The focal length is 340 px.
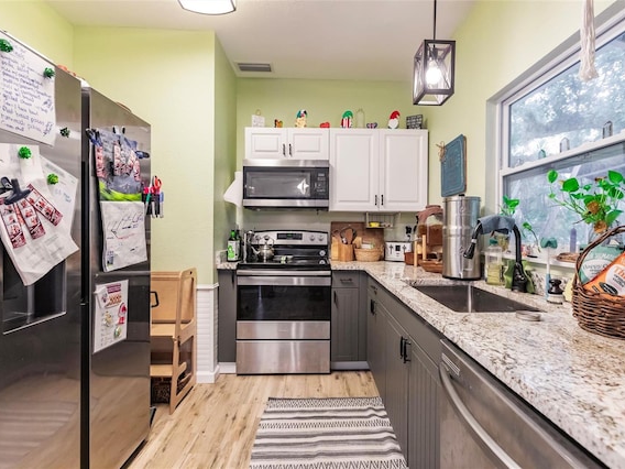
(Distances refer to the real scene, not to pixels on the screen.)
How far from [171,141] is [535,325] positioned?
264cm

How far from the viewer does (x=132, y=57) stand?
2.65m

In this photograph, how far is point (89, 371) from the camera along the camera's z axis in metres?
1.38

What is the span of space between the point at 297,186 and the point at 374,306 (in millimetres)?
1250

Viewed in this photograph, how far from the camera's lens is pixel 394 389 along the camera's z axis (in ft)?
5.94

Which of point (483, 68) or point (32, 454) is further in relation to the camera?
point (483, 68)

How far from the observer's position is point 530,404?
631mm

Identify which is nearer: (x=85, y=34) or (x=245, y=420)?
(x=245, y=420)

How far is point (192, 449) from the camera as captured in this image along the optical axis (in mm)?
1842

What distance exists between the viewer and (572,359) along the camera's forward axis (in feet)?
2.43

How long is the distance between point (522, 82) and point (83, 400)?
2.61 m

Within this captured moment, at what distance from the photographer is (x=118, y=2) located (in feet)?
7.67

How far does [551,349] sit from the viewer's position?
2.64 ft

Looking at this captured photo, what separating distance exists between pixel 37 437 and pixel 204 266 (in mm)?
1600

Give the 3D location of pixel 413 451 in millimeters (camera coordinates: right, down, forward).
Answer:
(448, 964, 1474)

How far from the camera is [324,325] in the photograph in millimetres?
2778

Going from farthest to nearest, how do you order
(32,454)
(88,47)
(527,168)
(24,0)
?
(88,47) → (24,0) → (527,168) → (32,454)

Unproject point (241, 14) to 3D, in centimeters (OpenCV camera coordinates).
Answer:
(-50, -156, 239)

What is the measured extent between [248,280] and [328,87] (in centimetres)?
212

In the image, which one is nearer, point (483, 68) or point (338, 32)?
point (483, 68)

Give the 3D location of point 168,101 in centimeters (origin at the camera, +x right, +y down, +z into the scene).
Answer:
(-112, -104, 266)

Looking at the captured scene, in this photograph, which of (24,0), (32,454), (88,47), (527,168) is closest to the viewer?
(32,454)

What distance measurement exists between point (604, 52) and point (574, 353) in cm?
133
